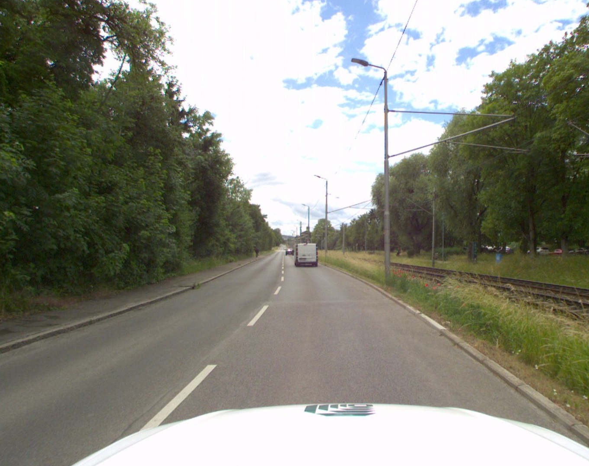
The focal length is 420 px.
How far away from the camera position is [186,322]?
9251mm

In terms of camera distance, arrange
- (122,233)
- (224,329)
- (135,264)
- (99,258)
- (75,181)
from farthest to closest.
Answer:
(135,264) > (122,233) > (99,258) > (75,181) > (224,329)

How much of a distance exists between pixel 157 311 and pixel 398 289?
24.8ft

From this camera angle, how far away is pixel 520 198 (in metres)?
30.8

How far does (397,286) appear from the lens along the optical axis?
46.9 ft

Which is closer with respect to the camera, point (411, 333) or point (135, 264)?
point (411, 333)

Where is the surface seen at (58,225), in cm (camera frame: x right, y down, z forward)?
(-572, -17, 1089)

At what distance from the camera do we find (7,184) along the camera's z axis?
9905mm

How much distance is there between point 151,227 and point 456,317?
11.5 meters

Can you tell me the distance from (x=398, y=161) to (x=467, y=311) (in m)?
66.6

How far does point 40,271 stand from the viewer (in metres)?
11.3

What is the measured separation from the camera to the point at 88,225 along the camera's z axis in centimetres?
1254

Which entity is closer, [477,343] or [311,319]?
[477,343]

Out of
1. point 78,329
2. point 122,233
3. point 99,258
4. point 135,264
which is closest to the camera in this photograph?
point 78,329

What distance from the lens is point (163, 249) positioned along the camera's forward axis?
700 inches

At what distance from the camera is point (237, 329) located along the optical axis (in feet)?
27.2

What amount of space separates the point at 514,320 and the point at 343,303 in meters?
5.89

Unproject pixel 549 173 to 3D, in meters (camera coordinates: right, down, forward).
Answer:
(18.70, -4.27, 29.12)

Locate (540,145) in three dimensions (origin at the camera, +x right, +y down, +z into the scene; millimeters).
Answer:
(16075, -5628, 26042)

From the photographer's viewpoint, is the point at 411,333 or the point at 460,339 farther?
the point at 411,333

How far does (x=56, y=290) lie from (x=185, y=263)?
11.7 meters

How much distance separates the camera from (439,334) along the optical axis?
6.97 meters

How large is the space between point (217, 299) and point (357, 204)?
31.4m
